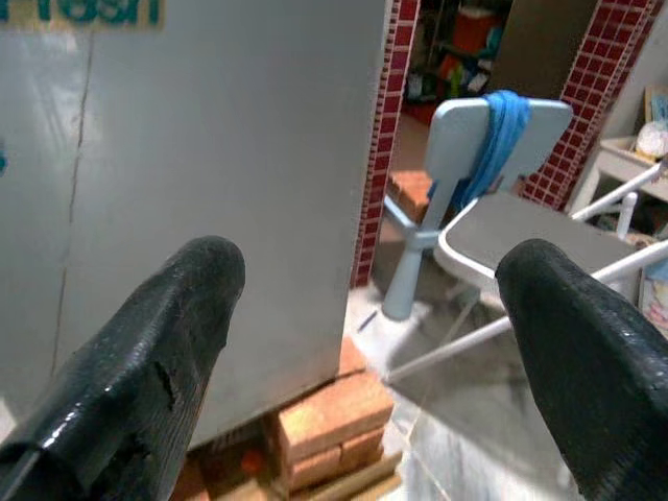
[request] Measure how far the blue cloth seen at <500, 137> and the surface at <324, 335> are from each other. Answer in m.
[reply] It comes to 0.558m.
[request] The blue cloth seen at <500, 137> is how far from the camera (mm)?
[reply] Its depth is about 876mm.
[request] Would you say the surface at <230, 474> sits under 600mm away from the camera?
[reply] No.
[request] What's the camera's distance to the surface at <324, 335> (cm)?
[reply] Depth: 67.7cm.
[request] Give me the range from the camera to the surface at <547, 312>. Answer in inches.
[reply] Its depth is about 3.2in.
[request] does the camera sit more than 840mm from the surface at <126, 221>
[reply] No.
